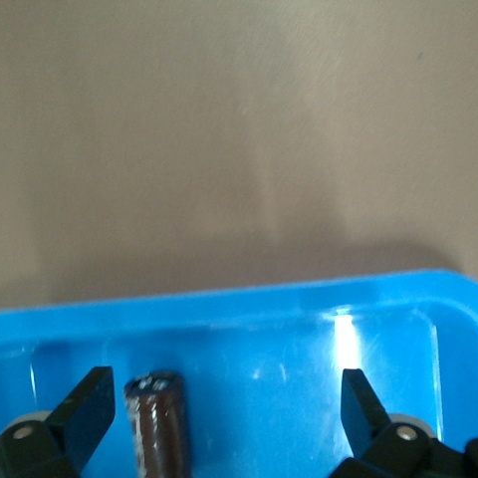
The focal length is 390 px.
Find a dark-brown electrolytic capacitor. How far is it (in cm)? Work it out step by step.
Location: (154, 395)
Endpoints: (131, 428), (186, 423)
Span in the image = sqrt((186 - 131)^2 + (428 - 423)^2) = 55 px
Physical span ≈ 2.6 cm
Depth = focal length * physical span / span in the image = 390 * 2.6 / 55 = 18.4 cm
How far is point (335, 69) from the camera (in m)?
0.190
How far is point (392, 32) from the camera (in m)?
0.187
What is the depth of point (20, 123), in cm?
20.1
